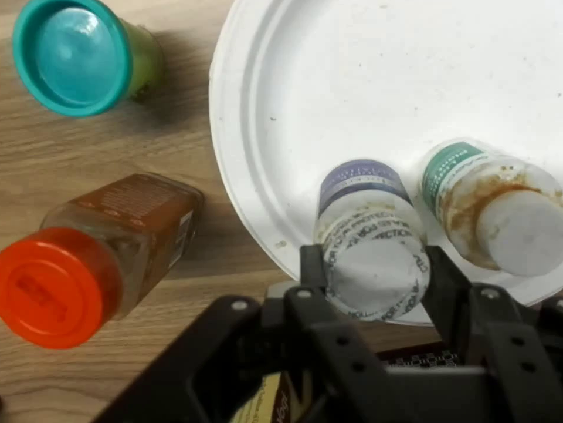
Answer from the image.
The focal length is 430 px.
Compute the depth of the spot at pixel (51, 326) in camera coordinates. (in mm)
158 mm
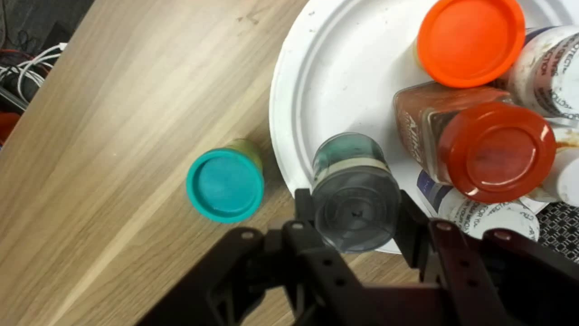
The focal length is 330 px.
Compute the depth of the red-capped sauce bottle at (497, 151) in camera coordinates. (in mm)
139 mm
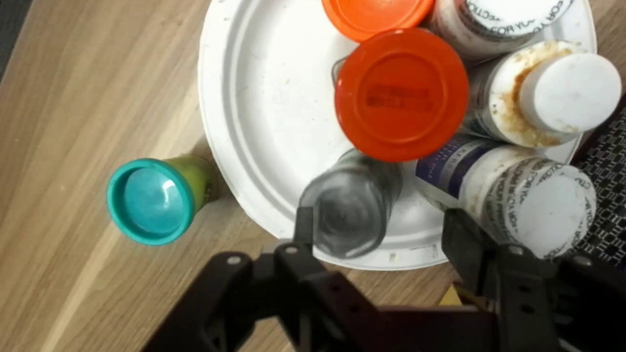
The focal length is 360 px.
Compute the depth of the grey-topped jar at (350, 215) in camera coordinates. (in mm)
158 mm
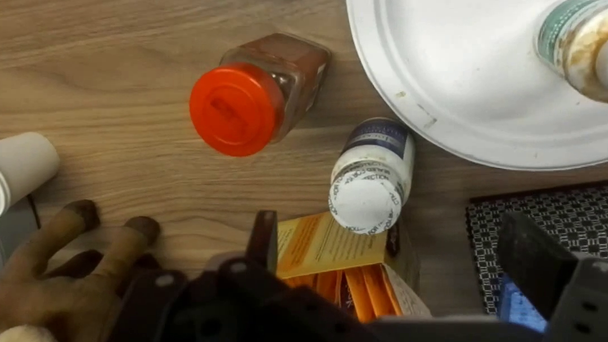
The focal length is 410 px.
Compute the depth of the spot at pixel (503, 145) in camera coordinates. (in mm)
250 mm
